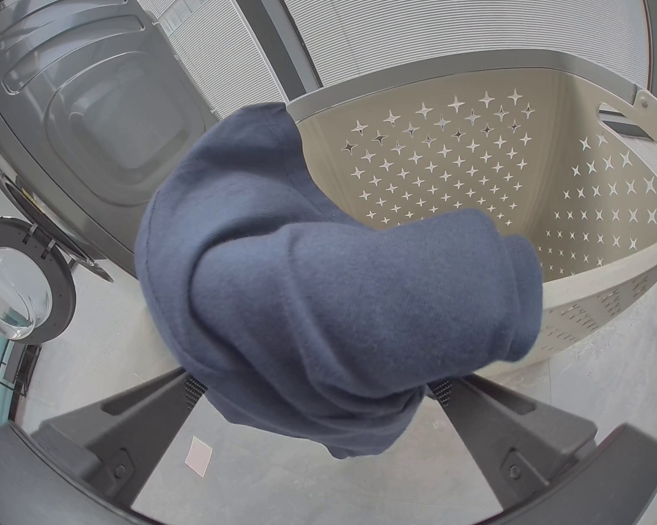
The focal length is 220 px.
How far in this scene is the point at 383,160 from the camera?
0.894 feet

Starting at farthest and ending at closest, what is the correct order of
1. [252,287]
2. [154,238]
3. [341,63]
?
[341,63]
[154,238]
[252,287]

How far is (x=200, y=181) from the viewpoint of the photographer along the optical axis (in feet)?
0.35

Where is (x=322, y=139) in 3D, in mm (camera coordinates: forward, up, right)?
(246, 148, -5)

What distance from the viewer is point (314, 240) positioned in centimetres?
6.3

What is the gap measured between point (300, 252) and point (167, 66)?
0.54 m

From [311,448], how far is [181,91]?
0.71 meters

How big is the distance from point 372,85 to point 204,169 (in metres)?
0.20

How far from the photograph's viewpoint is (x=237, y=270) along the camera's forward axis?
61mm

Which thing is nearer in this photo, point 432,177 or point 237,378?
point 237,378

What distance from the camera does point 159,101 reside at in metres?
0.28

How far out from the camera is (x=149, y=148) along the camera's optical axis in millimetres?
284

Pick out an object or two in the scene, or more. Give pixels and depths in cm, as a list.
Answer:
- cloth (329, 291): 5.4 cm

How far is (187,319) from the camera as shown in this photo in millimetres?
62

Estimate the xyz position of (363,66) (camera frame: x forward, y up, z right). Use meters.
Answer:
(0.589, 0.655, 0.131)

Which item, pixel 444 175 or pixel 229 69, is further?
pixel 229 69

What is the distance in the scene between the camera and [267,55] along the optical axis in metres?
0.47

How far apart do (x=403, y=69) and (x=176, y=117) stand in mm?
409
